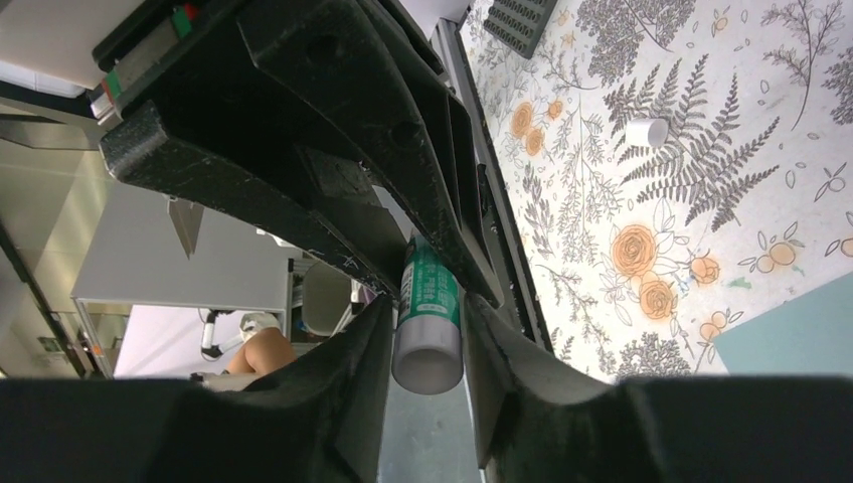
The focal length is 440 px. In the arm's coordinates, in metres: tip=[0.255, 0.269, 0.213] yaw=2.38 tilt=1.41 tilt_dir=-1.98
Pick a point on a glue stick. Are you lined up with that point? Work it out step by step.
Glue stick: pixel (428, 339)
Going straight down, the gripper lands at: (778, 328)
Error right in the image ~ 0.029 m (measured parallel to the ground, though from here the point appears left of the landing spot)
Error up in the image ~ -0.016 m
Image right, in the arm's axes = (cos(yaw), sin(yaw)) = (cos(2.38), sin(2.38)) = (-0.724, 0.690)
Image up, in the arm's axes = (-sin(yaw), cos(yaw)) = (-0.690, -0.724)
Move = error right * image right + error up * image up = 0.029 * (-0.724, 0.690) + (-0.016) * (-0.690, -0.724) = (-0.010, 0.032) m
Goal = tip + move = (0.255, 0.269) + (-0.010, 0.032) = (0.245, 0.301) m
Distance to move = sqrt((-0.010)**2 + 0.032**2) = 0.034 m
Lined up (within 0.02 m)? 0.034 >= 0.02, so no
